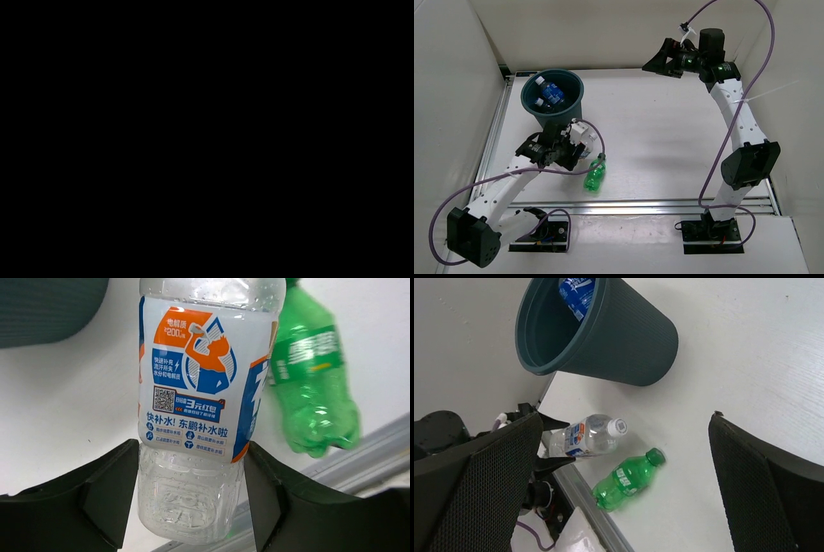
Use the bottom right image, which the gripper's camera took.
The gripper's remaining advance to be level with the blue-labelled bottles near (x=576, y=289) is 0.335 meters.
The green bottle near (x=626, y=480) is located 0.400 meters from the end effector's fingertips.
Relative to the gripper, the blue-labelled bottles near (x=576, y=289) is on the left.
